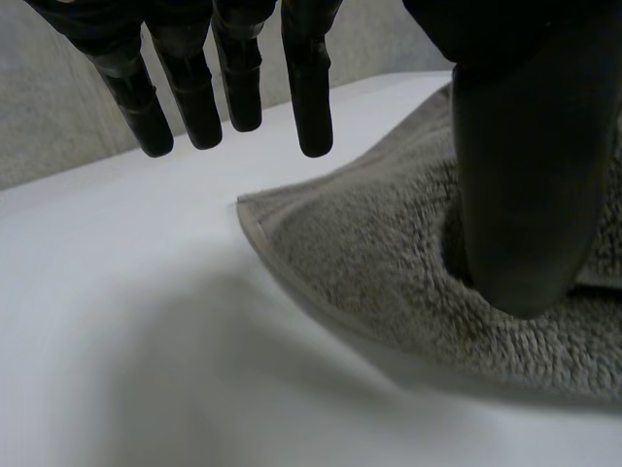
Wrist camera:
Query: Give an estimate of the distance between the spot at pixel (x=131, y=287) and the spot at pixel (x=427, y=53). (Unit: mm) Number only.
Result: 1058
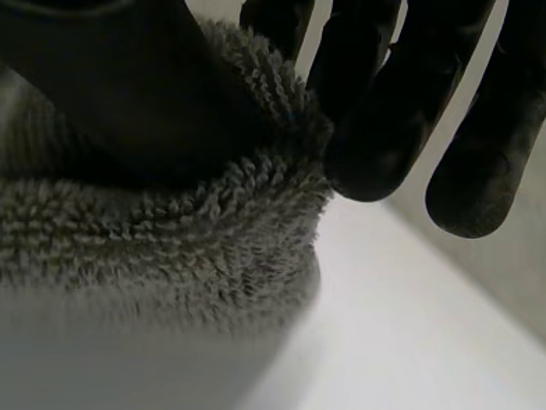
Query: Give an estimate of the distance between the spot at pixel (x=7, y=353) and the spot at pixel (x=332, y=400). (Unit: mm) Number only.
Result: 145
